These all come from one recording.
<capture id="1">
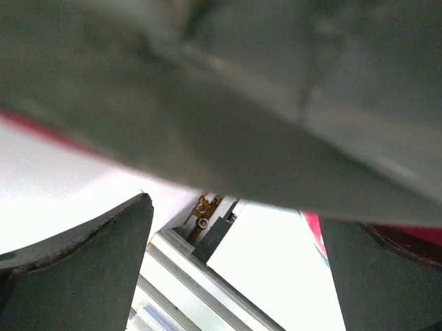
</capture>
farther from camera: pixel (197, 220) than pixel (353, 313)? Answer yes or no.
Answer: yes
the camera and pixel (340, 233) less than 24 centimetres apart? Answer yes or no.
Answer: yes
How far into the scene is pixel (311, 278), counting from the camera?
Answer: 22.8 centimetres from the camera.
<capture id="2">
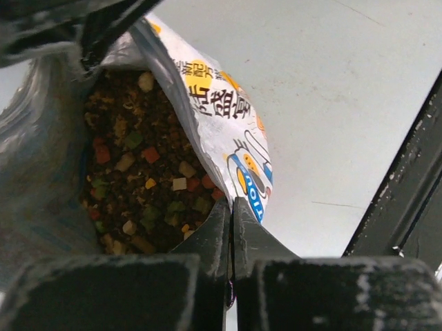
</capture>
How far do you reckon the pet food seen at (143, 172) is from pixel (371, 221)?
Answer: 31.5 centimetres
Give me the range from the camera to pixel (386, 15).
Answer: Close to 38.6 centimetres.
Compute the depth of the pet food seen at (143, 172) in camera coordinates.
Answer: Roughly 29.0 centimetres from the viewpoint.
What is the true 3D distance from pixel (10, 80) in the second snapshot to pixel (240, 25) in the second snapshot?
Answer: Just about 35.2 centimetres.
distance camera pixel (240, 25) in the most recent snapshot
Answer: 41.1 centimetres from the camera.
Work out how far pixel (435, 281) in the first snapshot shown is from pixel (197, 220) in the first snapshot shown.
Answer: About 26.8 centimetres apart.
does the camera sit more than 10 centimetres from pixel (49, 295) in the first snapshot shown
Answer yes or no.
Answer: no
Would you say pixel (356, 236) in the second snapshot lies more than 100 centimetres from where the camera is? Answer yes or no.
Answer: no
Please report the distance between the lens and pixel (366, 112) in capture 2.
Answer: Around 39.7 centimetres.
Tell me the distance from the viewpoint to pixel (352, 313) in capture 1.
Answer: Close to 10.1 centimetres.
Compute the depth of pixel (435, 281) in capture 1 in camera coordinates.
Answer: Depth: 5.9 centimetres.
